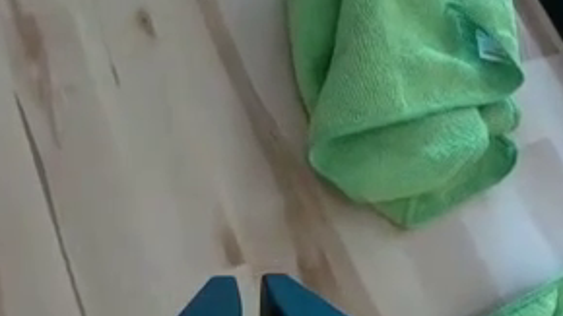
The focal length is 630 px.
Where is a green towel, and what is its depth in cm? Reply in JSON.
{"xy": [402, 18], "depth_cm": 35.0}
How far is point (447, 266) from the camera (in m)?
0.35
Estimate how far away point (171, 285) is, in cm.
31.6
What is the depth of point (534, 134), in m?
0.39
